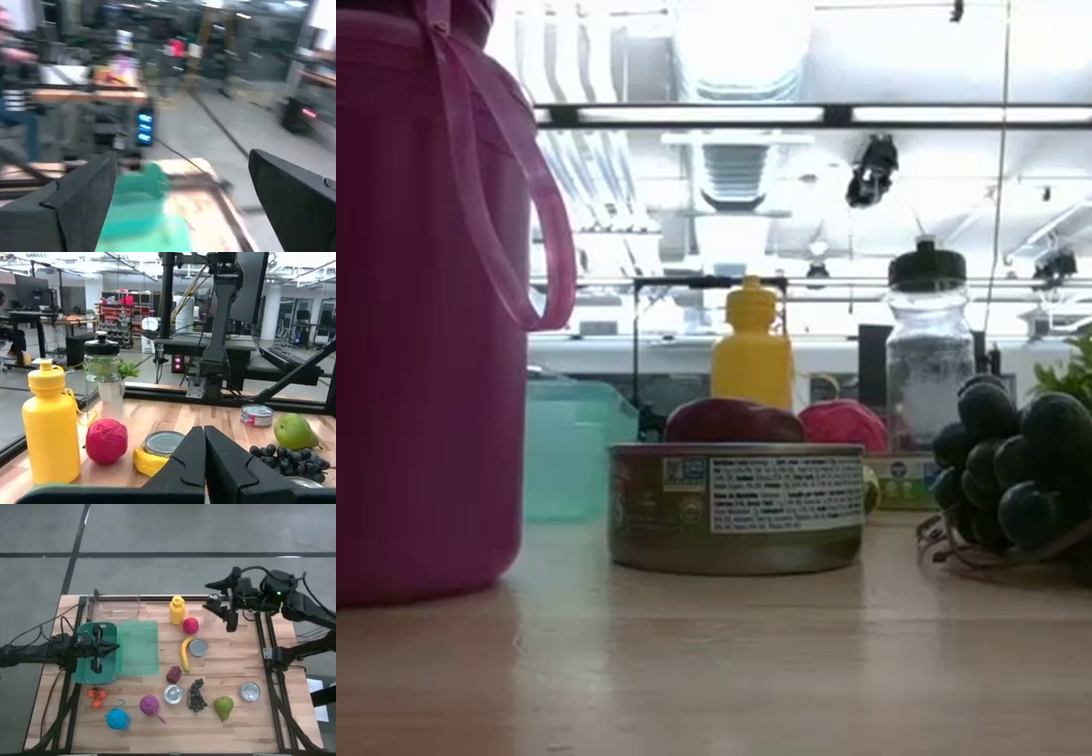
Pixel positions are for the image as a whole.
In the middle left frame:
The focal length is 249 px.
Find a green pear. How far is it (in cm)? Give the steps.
Position in the image: (294, 430)
Opposite edges: (274, 431), (313, 431)
Span in the image = 313 - 274 = 39 px
Real span ~ 7.9 cm
Depth = focal length * real span / span in the image = 249 * 7.9 / 39 = 50.4 cm
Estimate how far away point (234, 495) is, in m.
0.063
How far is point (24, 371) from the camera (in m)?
4.204
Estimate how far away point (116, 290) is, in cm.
468.5
